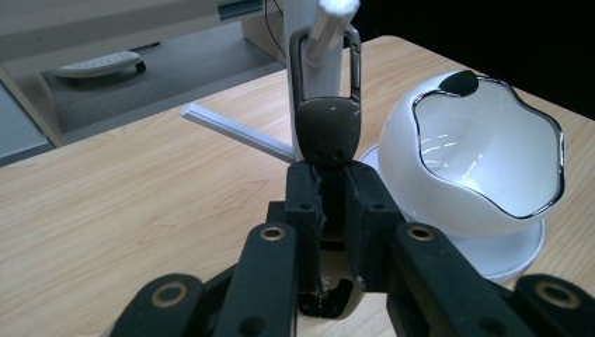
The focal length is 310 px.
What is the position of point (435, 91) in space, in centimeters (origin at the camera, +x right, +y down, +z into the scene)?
(10.0, -5.6, 21.9)

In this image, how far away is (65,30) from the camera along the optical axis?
3.835 ft

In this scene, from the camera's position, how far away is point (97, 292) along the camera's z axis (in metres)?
0.24

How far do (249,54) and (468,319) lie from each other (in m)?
2.12

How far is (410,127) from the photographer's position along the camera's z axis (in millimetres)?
210

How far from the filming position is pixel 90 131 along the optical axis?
145.4 cm

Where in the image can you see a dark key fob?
(326,129)

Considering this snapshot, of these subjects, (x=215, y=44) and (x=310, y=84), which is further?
(x=215, y=44)

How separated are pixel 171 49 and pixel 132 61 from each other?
12.14 inches

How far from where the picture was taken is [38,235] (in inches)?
10.90

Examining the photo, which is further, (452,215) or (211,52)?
(211,52)

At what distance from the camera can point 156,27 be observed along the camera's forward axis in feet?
4.41

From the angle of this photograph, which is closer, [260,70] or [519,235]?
[519,235]

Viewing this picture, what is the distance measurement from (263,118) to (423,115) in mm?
204

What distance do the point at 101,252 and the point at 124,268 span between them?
31 millimetres

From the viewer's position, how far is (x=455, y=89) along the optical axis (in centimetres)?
21.9

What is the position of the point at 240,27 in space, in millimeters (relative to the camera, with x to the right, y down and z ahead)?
(-426, -1055, 2265)

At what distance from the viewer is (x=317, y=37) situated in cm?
8.1
